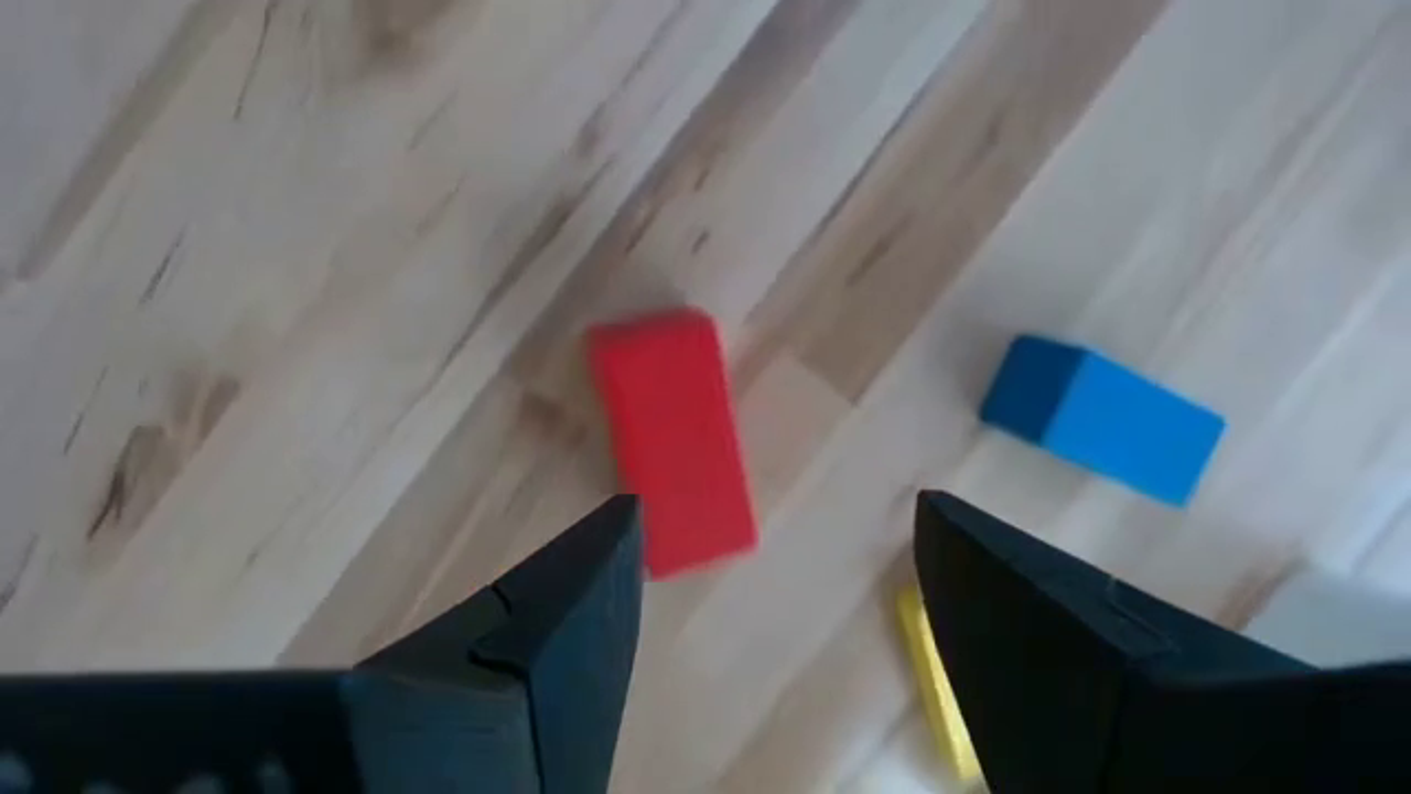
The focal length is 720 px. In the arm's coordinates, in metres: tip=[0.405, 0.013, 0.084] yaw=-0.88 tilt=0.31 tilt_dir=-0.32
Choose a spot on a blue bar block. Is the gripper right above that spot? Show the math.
Blue bar block: at (1070, 400)
Spot straight below the gripper: (696, 427)
Offset right in the picture ≈ 0.105 m
Offset up in the picture ≈ 0.001 m
Picture right, in the arm's axes = (cos(yaw), sin(yaw)) = (cos(-0.88), sin(-0.88)) = (0.637, -0.771)
Picture up, in the arm's axes = (-sin(yaw), cos(yaw)) = (0.771, 0.637)
Move = offset right × picture right + offset up × picture up = 0.105 × (0.637, -0.771) + 0.001 × (0.771, 0.637) = (0.068, -0.080) m
Target = tip + move = (0.405, 0.013) + (0.068, -0.080) = (0.473, -0.067) m
Distance to move = √(0.068² + (-0.080)²) = 0.105 m
Lined up (within 0.02 m)? 0.105 ≥ 0.02, so no
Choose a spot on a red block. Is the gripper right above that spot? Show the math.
Red block: at (653, 353)
Spot straight below the gripper: (696, 427)
Offset right in the picture ≈ -0.010 m
Offset up in the picture ≈ 0.018 m
Picture right, in the arm's axes = (cos(yaw), sin(yaw)) = (cos(-0.88), sin(-0.88)) = (0.637, -0.771)
Picture up, in the arm's axes = (-sin(yaw), cos(yaw)) = (0.771, 0.637)
Move = offset right × picture right + offset up × picture up = -0.010 × (0.637, -0.771) + 0.018 × (0.771, 0.637) = (0.008, 0.019) m
Target = tip + move = (0.405, 0.013) + (0.008, 0.019) = (0.413, 0.032) m
Distance to move = √(0.008² + 0.019²) = 0.021 m
Lined up (within 0.02 m)? 0.021 ≥ 0.02, so no
